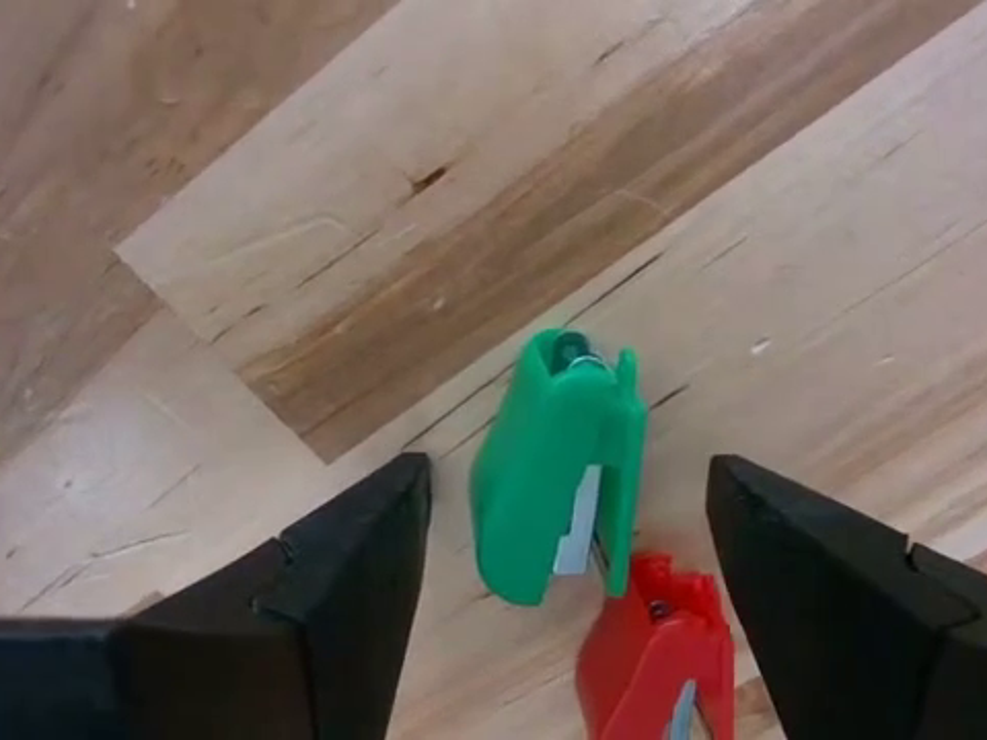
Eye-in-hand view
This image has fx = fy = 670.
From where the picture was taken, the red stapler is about 10 cm away.
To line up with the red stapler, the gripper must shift right.
